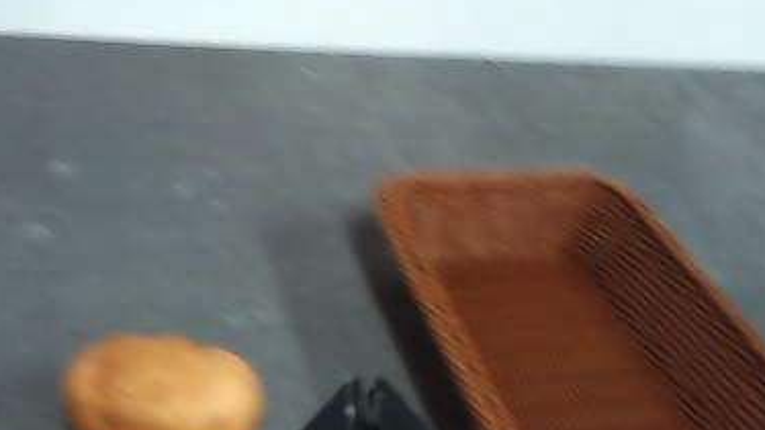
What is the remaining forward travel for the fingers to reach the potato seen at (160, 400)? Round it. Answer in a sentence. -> Ignoring sideways offset, the potato seen at (160, 400) is ahead of the fingertips along the approach axis by 0.25 metres.
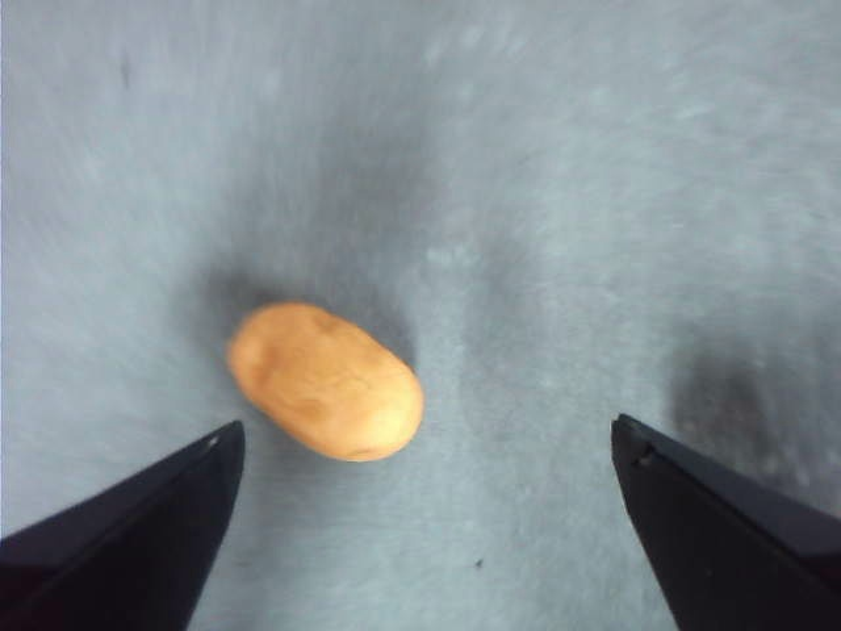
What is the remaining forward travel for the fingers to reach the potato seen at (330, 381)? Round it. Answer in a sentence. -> Ignoring sideways offset, the potato seen at (330, 381) is ahead of the fingertips along the approach axis by 0.12 metres.
